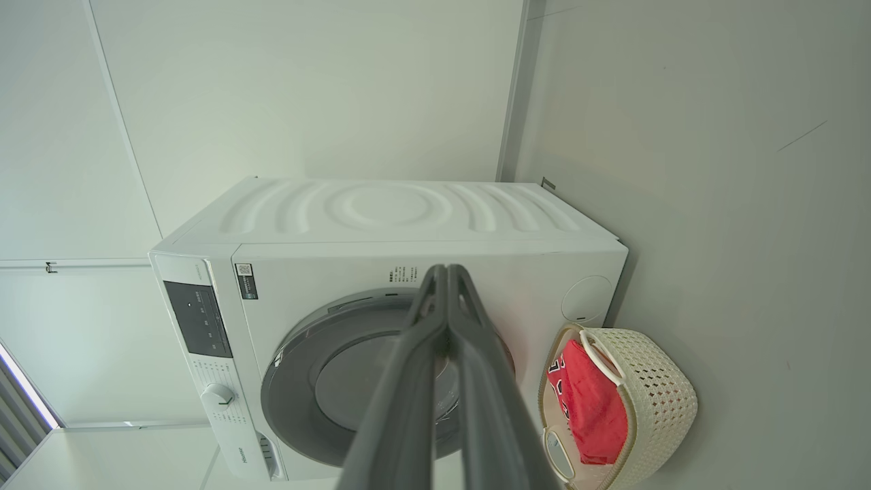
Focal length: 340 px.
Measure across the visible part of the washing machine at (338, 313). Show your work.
Actual size ≈ 80.2 cm
Opposite edges: (185, 357), (614, 236)
Size in the image = √((614 - 185)² + (357 - 236)²) = 446 px
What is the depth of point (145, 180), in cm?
100.8
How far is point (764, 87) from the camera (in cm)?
37.1
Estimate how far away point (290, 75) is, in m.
0.927
